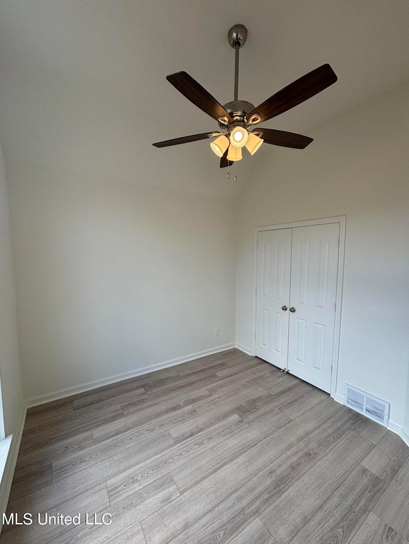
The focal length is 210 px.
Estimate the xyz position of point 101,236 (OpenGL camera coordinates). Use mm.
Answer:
(-1277, 446, -2646)

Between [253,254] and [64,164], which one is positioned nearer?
[64,164]

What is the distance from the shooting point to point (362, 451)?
180 centimetres

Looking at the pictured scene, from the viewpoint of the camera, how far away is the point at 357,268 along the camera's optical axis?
2205 millimetres

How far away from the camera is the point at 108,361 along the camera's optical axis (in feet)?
9.14

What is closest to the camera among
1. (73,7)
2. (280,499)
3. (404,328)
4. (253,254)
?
(73,7)

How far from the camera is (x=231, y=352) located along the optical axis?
370 centimetres

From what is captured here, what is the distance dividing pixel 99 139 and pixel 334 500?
365 cm

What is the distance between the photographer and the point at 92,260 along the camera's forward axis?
8.57 ft

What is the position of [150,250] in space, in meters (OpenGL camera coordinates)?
(-0.76, 0.30, -2.98)

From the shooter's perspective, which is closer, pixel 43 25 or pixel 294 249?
pixel 43 25

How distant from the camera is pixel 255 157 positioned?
3180 mm

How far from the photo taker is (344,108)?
217 centimetres

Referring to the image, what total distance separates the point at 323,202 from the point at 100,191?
2661 millimetres

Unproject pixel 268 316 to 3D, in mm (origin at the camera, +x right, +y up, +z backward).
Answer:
(976, -677, -3262)

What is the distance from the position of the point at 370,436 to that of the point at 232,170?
11.3ft

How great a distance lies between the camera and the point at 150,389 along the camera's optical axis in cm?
268

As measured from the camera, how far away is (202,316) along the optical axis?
11.5 feet

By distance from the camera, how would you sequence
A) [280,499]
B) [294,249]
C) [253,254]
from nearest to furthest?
[280,499] → [294,249] → [253,254]

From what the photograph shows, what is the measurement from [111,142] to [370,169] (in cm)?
267

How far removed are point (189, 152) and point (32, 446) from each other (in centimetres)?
343

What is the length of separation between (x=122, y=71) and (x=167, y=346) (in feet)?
10.2

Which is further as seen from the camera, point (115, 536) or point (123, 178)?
point (123, 178)
